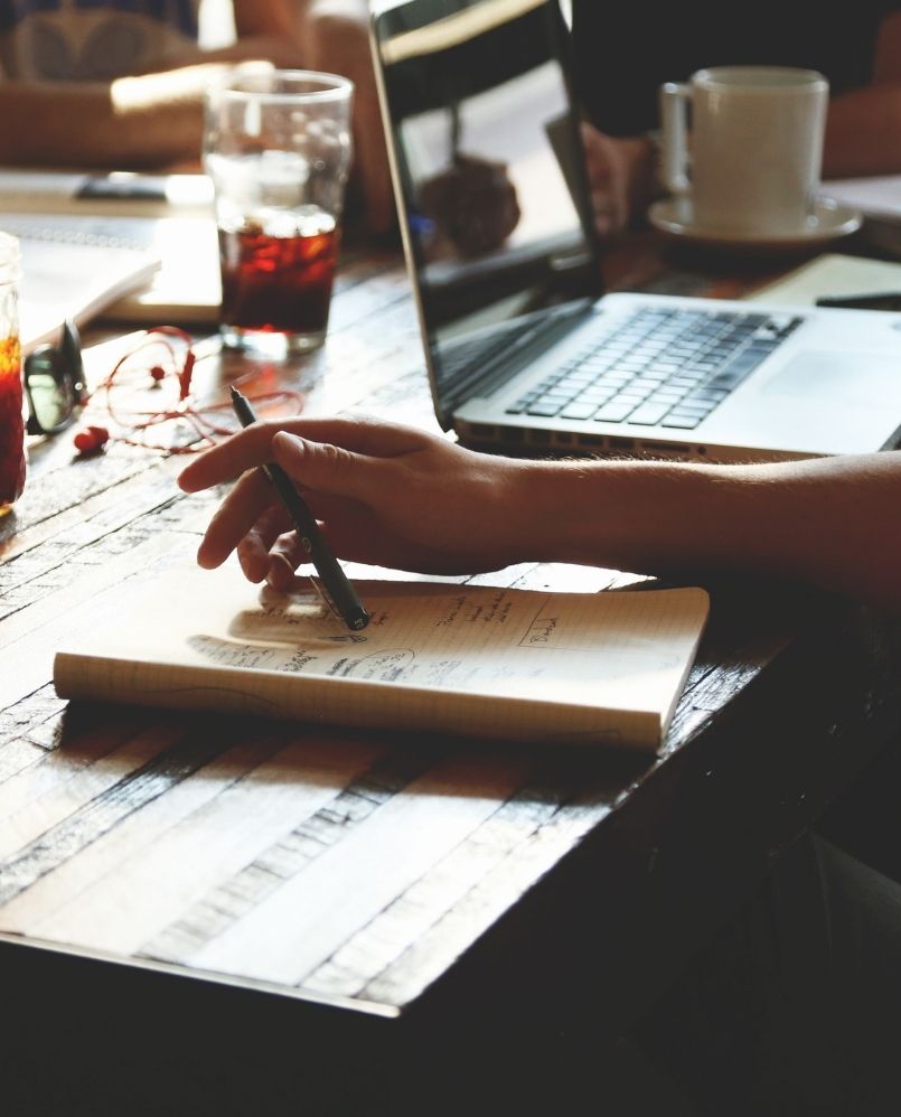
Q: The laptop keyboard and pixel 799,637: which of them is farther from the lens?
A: the laptop keyboard
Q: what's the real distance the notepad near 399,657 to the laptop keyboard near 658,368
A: 0.333 metres
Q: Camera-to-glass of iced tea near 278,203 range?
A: 1.145 metres
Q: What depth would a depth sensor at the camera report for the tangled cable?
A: 1.038 metres
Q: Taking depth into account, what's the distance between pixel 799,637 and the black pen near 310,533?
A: 0.185 metres
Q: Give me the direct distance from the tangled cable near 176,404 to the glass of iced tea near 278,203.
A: 0.161 metres
